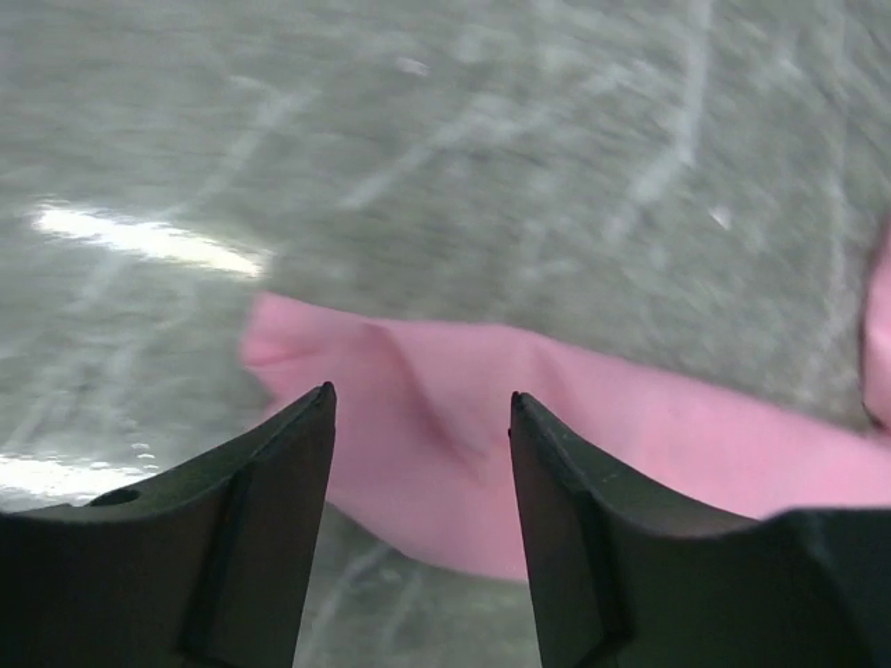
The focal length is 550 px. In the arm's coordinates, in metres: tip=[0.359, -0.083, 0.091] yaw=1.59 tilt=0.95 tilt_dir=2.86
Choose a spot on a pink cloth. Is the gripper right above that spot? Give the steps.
Pink cloth: at (422, 455)
Going straight down, the gripper lands at: (365, 384)
Offset right in the image ≈ 0.023 m
Offset up in the image ≈ -0.028 m
Image right, in the arm's axes = (cos(yaw), sin(yaw)) = (cos(1.59), sin(1.59)) = (-0.019, 1.000)
Image up, in the arm's axes = (-sin(yaw), cos(yaw)) = (-1.000, -0.019)
Move = offset right × image right + offset up × image up = 0.023 × (-0.019, 1.000) + (-0.028) × (-1.000, -0.019) = (0.028, 0.024) m
Target = tip + move = (0.359, -0.083) + (0.028, 0.024) = (0.387, -0.059) m
Length of the move = √(0.028² + 0.024²) = 0.037 m
Lined up (within 0.02 m)? 0.037 ≥ 0.02, so no
